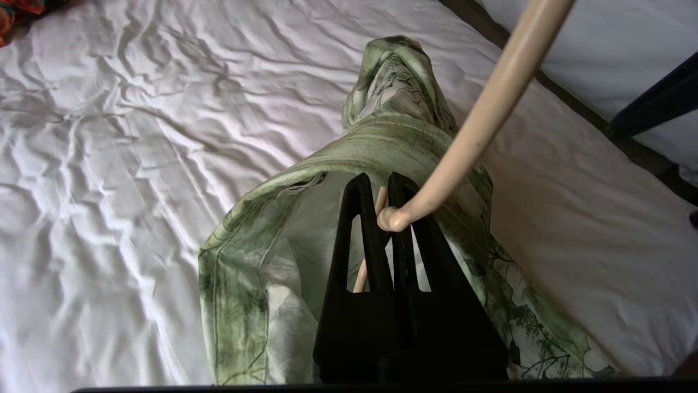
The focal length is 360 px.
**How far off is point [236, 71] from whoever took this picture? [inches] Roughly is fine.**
22

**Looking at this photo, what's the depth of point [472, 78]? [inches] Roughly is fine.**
23

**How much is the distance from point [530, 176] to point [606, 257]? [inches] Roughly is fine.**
5

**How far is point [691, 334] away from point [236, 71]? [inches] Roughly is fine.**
27

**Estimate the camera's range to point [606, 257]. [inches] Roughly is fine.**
16

